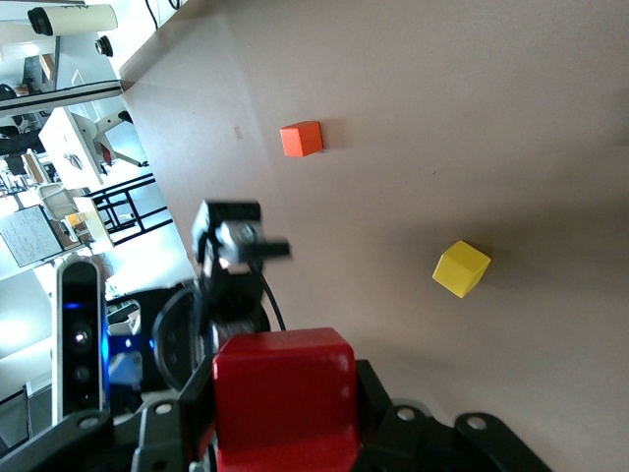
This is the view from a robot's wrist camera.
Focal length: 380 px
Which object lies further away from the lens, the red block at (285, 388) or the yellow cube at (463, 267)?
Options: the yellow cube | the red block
the yellow cube
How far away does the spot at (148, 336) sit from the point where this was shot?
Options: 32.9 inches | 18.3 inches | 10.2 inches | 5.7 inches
10.2 inches
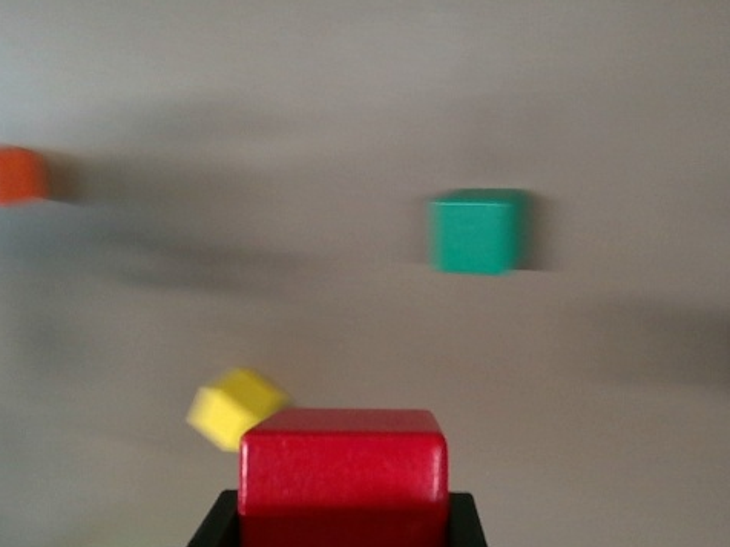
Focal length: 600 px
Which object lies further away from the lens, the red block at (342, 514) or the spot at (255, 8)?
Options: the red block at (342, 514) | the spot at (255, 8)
the spot at (255, 8)
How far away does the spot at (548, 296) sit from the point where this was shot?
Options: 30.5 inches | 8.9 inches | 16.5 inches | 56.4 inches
16.5 inches
